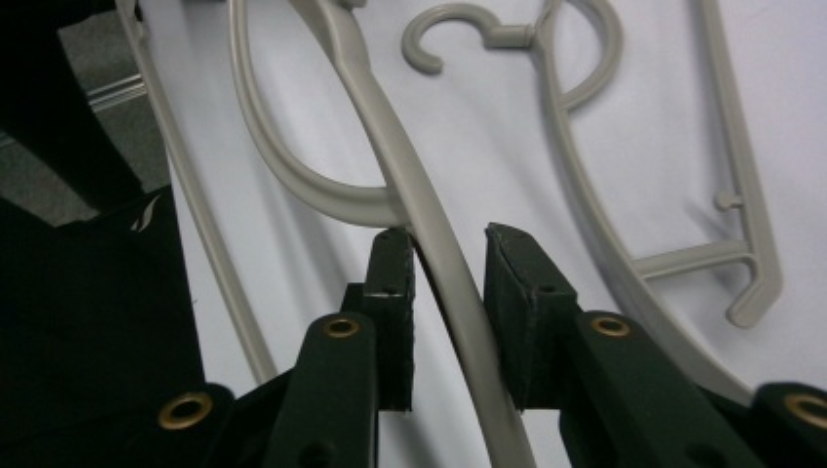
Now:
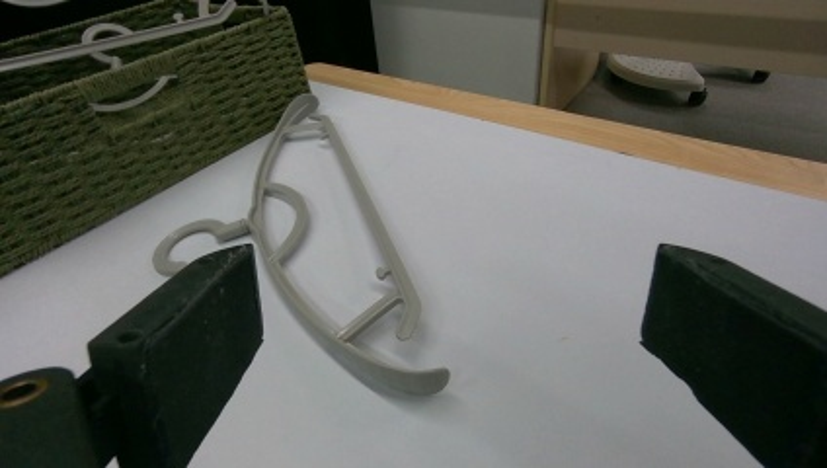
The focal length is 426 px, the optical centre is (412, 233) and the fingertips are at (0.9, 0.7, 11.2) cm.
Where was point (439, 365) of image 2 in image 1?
[762, 377]
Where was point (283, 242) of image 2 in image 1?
[577, 86]
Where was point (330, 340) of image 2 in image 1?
[623, 267]
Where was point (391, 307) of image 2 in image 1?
[726, 262]
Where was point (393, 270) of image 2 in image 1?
[747, 204]
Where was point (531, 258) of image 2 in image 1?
out of view
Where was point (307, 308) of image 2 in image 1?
[594, 198]
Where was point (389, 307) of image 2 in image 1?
[723, 262]
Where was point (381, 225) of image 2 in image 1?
[739, 120]
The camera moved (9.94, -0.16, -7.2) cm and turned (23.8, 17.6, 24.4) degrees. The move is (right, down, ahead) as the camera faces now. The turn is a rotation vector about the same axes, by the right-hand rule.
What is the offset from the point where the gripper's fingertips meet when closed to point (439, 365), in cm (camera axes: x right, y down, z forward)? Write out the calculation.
In image 1: (762, 377)
Lens distortion: small
Without the rotation = (762, 377) rotated by (-23.8, -17.6, -24.4) degrees = (678, 415)
Disparity in x = 678 − 439 = 239 px
Pixels from centre = 678 − 412 = 266 px
Depth = (focal length × move right − pixels from centre × move ahead) / disparity = (426 × 9.94 − 266 × (-7.2)) / 239 = (4234.44 − (-1915.2)) / 239 = 6149.64 / 239 = 25.7 cm
Right of the camera = (x − centre x) × depth / focal length = (439 − 412) × 25.7 / 426 = 1.6 cm
Down from the camera = (y − centre y) × depth / focal length = (365 − 233) × 25.7 / 426 = 8.0 cm
Offset = (right, down, depth) − fingertips = (1.6, 8.0, 25.7) − (0.9, 0.7, 11.2) = (0.7, 7.3, 14.5) cm
Between the fingers? no
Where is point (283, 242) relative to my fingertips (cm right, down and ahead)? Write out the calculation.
In image 1: (577, 86)
Lens distortion: small
Without the rotation = (577, 86) rotated by (-23.8, -17.6, -24.4) degrees = (404, 245)
Disparity in x = 404 − 283 = 121 px
Pixels from centre = 404 − 412 = -8 px
Depth = (focal length × move right − pixels from centre × move ahead) / disparity = (426 × 9.94 − (-8) × (-7.2)) / 121 = (4234.44 − 57.6) / 121 = 4176.84 / 121 = 34.5 cm
Right of the camera = (x − centre x) × depth / focal length = (283 − 412) × 34.5 / 426 = -10.4 cm
Down from the camera = (y − centre y) × depth / focal length = (242 − 233) × 34.5 / 426 = 0.7 cm
Offset = (right, down, depth) − fingertips = (-10.4, 0.7, 34.5) − (0.9, 0.7, 11.2) = (-11.3, 0.0, 23.3) cm
Between the fingers? no
